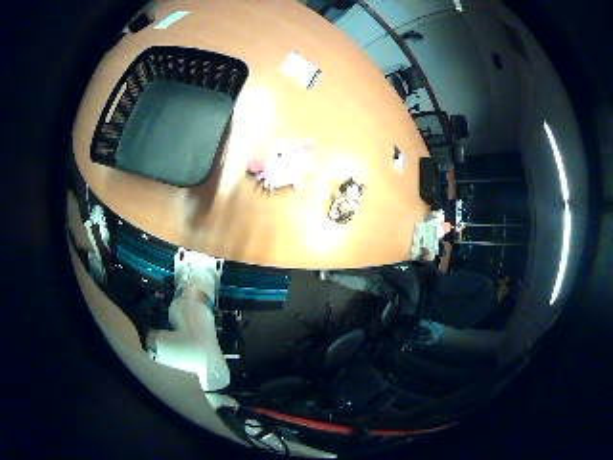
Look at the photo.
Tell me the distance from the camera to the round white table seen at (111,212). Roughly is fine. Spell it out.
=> round white table not found
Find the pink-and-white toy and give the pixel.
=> (278,165)
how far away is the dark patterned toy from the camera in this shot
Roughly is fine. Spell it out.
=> fifty centimetres
